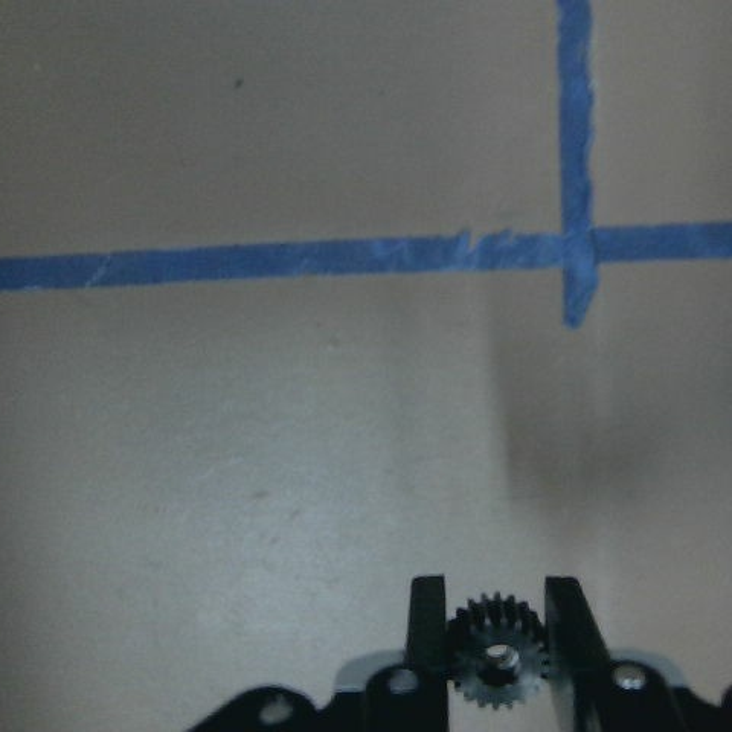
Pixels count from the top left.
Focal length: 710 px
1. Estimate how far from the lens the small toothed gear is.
0.143 m.
